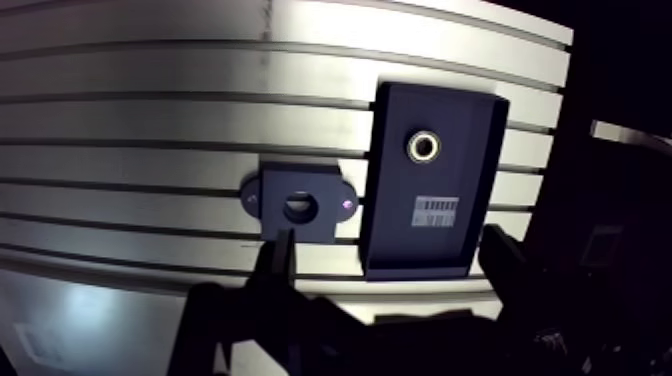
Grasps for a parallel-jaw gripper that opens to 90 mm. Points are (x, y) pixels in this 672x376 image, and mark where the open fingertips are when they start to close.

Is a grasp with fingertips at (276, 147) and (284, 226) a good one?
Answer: Yes

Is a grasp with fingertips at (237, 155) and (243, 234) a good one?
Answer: No

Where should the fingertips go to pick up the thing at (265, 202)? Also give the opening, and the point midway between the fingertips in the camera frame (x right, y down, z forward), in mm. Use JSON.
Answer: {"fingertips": [[297, 236], [301, 157]], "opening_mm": 88, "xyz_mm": [-22, 7, 388]}

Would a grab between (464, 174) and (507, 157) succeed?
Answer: Yes

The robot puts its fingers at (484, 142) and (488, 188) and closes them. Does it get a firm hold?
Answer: No

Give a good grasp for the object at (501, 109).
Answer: [[469, 148], [512, 140]]

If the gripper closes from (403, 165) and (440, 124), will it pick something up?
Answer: Yes

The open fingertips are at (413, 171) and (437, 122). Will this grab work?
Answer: Yes

